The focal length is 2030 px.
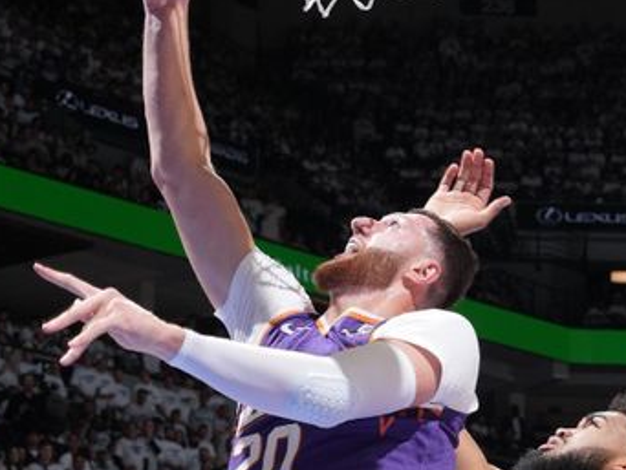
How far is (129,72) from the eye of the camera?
1006 inches

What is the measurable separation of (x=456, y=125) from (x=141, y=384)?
9993mm

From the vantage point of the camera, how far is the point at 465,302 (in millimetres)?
24793

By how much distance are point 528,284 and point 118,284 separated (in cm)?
603

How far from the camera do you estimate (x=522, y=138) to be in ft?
96.6

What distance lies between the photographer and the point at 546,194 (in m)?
28.7

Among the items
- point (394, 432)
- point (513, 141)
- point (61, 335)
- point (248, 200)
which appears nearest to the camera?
point (394, 432)

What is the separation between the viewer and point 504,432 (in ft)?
86.5

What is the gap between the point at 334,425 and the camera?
12.8 ft

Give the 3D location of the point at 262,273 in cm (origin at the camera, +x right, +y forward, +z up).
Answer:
(-11, 455, -9)

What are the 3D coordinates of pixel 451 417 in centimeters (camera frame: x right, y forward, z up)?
(29, 423, -38)

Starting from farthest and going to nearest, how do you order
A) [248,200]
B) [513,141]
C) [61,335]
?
[513,141], [248,200], [61,335]

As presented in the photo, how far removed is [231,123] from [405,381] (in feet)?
75.3

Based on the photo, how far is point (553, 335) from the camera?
26.7m

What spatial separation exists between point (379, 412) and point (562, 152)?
25800 millimetres

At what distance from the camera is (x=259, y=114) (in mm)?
27837

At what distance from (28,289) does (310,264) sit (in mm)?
4127

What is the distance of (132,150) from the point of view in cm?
2456

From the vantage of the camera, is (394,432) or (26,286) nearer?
(394,432)

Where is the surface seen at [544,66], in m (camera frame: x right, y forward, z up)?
(3.54, 30.82, 2.57)

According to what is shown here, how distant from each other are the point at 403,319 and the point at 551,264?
25.1 meters

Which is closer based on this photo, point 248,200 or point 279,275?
point 279,275

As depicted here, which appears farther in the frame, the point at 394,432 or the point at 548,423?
the point at 548,423
